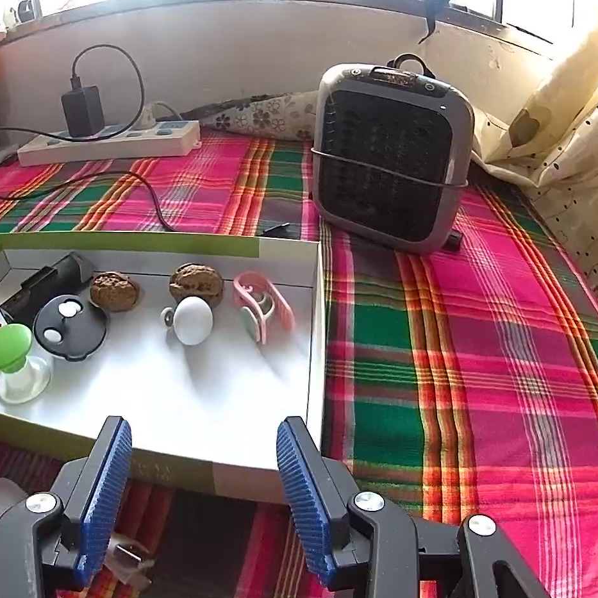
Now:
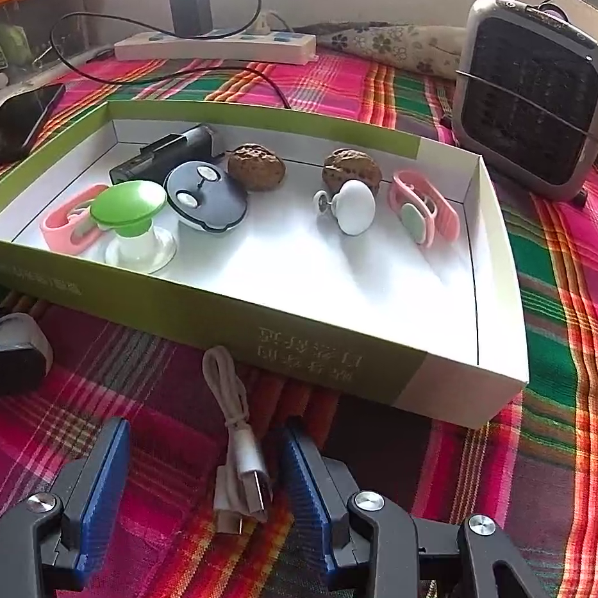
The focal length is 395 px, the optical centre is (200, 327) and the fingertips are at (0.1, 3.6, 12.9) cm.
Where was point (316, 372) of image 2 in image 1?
[146, 476]
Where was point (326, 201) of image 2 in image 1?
[171, 317]
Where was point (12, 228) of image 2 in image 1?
out of view
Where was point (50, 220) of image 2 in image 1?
out of view
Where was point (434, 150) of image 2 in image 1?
[274, 246]
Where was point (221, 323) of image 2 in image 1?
[69, 448]
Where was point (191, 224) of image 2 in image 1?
[57, 356]
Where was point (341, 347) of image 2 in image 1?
[150, 462]
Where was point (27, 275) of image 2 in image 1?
out of view
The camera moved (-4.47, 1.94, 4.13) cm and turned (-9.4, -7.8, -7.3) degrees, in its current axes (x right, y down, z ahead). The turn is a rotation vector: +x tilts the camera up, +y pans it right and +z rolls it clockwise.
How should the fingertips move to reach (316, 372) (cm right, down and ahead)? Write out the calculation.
Same point in image 1: (146, 476)
Lens distortion: small
Without the rotation = (146, 476) rotated by (9.4, 7.8, 7.3) degrees = (188, 400)
Shift in x = 188 − 316 = -128 px
Pixels from centre = 188 − 200 = -12 px
Depth = (focal length × move right − pixels from centre × move ahead) / shift = (395 × (-4.47) − (-12) × 4.13) / (-128) = (-1765.65 − (-49.56)) / (-128) = -1716.09 / (-128) = 13.4 cm
Right of the camera ≈ 4.1 cm
Down from the camera ≈ 1.6 cm
From the fingertips = (right, down, depth) − fingertips = (4.1, 1.6, 13.4) − (0.1, 3.6, 12.9) = (4.0, -2.0, 0.5) cm
Between the fingers? no
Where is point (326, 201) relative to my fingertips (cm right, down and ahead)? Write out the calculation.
Same point in image 1: (171, 317)
Lens distortion: too large to triangulate
Depth ≈ 18.4 cm
Right of the camera ≈ 6.3 cm
Down from the camera ≈ -6.3 cm
From the fingertips = (right, down, depth) − fingertips = (6.3, -6.3, 18.4) − (0.1, 3.6, 12.9) = (6.2, -9.9, 5.5) cm
Between the fingers? no
